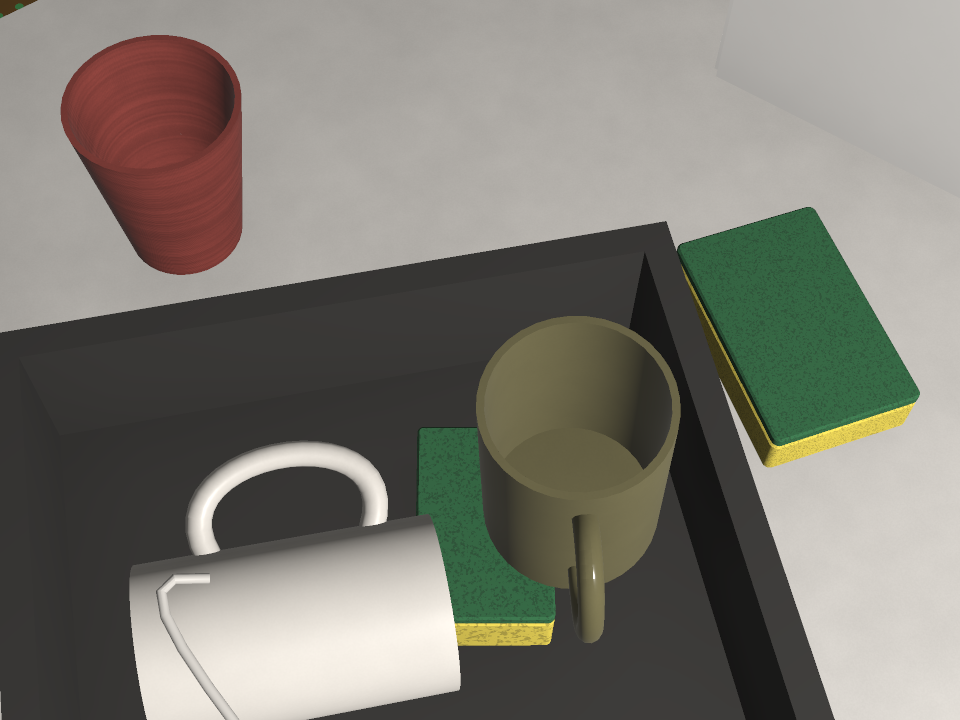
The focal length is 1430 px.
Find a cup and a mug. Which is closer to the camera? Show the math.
Cup: pixel (161, 126), depth ≈ 70.3 cm
Mug: pixel (298, 607), depth ≈ 51.6 cm
Comparison: 51.6 < 70.3
Closer to the camera: mug
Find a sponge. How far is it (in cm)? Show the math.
Location: (794, 337)
Endpoints: (763, 220), (839, 444)
Span in the image = √((839 - 763)² + (444 - 220)²) = 237 px
Real span ≈ 11.6 cm
Depth = focal length · real span / span in the image = 1430 · 11.6 / 237 = 70.0 cm
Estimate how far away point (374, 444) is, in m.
0.664
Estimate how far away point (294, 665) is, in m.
0.514
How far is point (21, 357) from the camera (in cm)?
60.2
